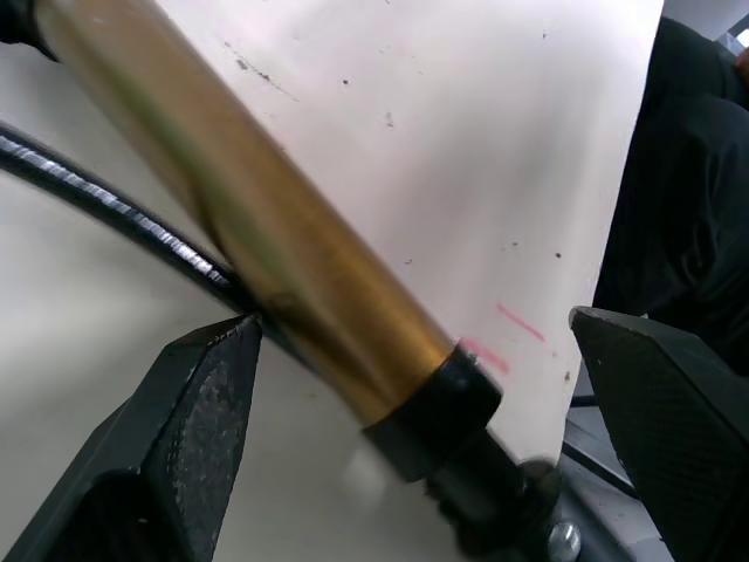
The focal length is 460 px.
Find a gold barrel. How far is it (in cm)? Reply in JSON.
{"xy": [342, 307], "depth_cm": 8.4}
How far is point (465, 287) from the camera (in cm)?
15.6
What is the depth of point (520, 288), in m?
0.168
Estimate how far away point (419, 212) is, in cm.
16.1
